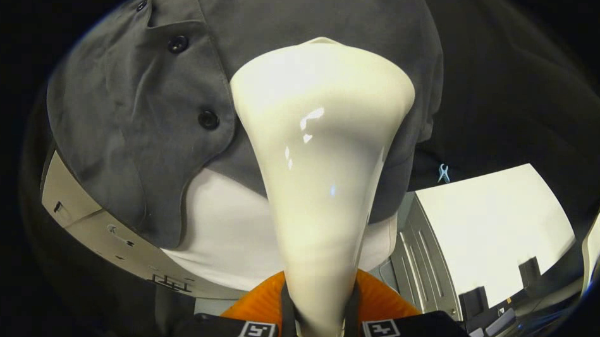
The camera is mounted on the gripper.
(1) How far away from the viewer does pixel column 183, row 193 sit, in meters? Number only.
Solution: 0.166
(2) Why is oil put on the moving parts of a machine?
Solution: Oil reduces friction and wear between the parts as they move.
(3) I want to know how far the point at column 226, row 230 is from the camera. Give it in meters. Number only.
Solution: 0.193
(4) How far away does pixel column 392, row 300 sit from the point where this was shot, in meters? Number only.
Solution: 0.075
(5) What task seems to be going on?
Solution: Possibly steaming or handling clothes
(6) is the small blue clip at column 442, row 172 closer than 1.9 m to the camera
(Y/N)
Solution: Y
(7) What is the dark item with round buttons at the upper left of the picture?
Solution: It is a piece of dark grey clothing.
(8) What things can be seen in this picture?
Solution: There is a glossy white object with a wide end, a dark grey buttoned garment, white fabric, orange gripper parts with black-and-white markers, a small blue item and some pale, box-like objects.
